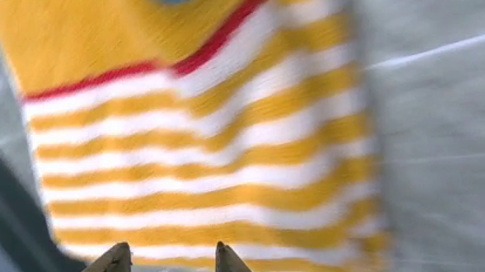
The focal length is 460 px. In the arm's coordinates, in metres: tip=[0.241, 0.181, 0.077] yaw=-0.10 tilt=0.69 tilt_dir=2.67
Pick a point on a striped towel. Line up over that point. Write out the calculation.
Striped towel: pixel (179, 51)
Spot straight below the gripper: (242, 193)
Offset right in the image ≈ -0.026 m
Offset up in the image ≈ 0.051 m
Image right, in the arm's axes = (cos(yaw), sin(yaw)) = (cos(-0.10), sin(-0.10)) = (0.995, -0.100)
Image up, in the arm's axes = (-sin(yaw), cos(yaw)) = (0.100, 0.995)
Move = offset right * image right + offset up * image up = -0.026 * (0.995, -0.100) + 0.051 * (0.100, 0.995) = (-0.021, 0.053) m
New position = tip + move = (0.241, 0.181) + (-0.021, 0.053) = (0.220, 0.234) m
Distance to move = sqrt((-0.021)^2 + 0.053^2) = 0.057 m
Lined up to begin with (within 0.02 m)? 0.057 >= 0.02, so no
